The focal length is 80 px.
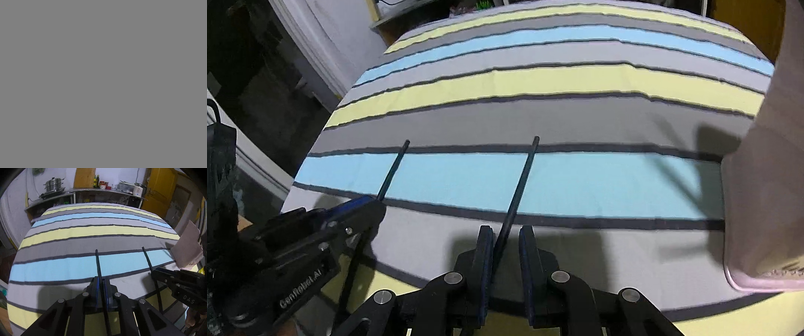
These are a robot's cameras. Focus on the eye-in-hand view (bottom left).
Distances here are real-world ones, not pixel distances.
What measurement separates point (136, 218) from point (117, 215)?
88 millimetres

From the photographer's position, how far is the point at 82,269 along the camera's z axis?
0.443ft

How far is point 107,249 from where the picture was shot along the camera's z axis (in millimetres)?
166

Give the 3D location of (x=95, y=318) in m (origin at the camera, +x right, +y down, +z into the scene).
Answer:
(-0.010, 0.088, 0.092)

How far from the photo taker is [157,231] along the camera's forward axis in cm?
26.2

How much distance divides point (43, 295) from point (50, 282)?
29 mm

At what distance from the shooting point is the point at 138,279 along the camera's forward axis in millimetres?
135

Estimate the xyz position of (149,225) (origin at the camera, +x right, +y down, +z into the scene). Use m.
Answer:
(0.204, -0.142, 0.276)

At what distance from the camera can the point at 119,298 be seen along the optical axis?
73 millimetres

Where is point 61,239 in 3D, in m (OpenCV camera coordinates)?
(-0.098, -0.044, 0.169)

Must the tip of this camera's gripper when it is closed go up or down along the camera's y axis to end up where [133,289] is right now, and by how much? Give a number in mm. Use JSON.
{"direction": "down", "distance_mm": 20}

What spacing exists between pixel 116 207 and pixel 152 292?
15.84 inches

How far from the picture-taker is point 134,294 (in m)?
0.118

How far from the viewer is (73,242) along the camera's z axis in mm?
168

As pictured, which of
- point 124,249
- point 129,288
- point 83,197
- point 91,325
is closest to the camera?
point 91,325

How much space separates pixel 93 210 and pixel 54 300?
1.063 feet

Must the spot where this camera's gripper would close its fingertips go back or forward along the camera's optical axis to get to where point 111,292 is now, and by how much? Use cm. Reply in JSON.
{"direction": "back", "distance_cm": 4.8}

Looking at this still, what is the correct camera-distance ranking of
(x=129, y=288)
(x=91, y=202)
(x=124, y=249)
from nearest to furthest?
1. (x=129, y=288)
2. (x=124, y=249)
3. (x=91, y=202)

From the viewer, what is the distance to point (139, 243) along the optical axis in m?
0.191

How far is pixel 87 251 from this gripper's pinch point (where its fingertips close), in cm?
6.2

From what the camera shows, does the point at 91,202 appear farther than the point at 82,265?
Yes

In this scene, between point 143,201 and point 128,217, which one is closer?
point 128,217

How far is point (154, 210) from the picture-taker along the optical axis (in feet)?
3.811

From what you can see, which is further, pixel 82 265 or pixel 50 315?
pixel 82 265

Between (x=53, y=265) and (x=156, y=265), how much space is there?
0.732 ft

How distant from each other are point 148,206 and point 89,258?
1.632m

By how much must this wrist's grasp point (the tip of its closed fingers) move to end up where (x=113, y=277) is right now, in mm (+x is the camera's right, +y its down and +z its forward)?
(20, -2, 2)
